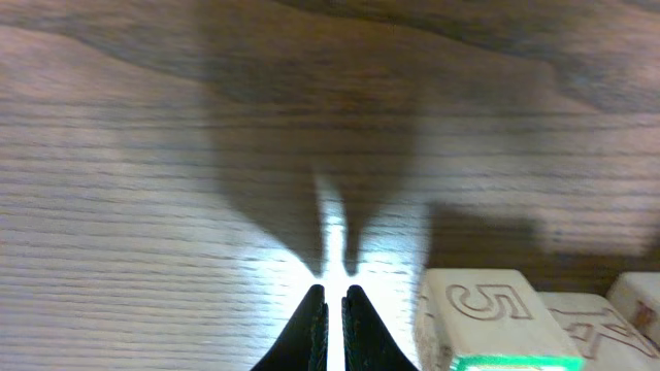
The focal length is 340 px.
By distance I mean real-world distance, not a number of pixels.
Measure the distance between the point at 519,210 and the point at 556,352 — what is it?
0.036 meters

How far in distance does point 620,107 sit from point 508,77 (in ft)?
0.097

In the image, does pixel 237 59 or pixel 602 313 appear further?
pixel 602 313

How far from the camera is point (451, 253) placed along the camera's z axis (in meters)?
0.099

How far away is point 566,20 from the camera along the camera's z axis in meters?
0.073

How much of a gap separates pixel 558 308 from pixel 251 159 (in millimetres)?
99

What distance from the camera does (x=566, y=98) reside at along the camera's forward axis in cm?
8.0

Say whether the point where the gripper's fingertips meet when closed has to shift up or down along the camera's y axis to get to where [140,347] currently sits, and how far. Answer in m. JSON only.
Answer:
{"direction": "down", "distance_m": 0.023}

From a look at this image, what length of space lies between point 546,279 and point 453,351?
0.162 ft

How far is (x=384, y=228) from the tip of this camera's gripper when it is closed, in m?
0.027

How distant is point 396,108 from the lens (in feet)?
0.265

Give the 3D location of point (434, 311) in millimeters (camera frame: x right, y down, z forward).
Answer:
(27, 33, 89)

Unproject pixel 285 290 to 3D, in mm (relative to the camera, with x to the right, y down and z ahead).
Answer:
(-15, 33, 105)

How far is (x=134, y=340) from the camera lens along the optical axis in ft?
0.376

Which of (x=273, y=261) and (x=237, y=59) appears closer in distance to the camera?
(x=237, y=59)

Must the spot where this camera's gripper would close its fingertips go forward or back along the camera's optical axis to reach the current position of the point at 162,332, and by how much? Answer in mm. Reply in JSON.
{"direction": "forward", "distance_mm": 18}

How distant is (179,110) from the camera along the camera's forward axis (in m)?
0.081

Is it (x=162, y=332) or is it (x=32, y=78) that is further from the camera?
(x=162, y=332)

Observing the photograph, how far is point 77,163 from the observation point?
8.7 cm

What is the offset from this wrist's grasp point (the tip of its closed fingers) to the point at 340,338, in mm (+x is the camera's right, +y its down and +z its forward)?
(4, 18, 18)

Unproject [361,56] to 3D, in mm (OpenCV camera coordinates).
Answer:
(7, -29, 76)

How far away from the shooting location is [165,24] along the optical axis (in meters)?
0.073

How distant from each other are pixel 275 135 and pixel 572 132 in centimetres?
7.5

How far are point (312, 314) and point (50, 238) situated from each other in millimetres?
83

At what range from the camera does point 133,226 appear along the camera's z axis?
9.5cm
